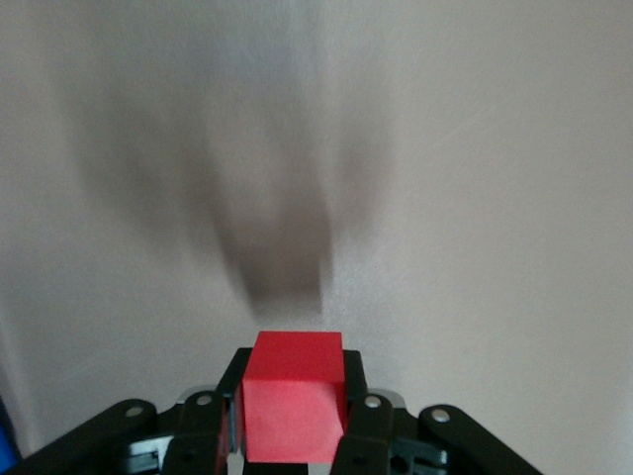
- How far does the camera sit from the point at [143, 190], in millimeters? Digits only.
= 181
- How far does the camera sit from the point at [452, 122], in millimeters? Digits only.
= 177
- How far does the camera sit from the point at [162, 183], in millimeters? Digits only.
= 180
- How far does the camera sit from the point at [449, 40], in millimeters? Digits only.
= 165
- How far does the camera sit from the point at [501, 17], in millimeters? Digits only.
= 163
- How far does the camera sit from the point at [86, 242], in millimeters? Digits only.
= 186
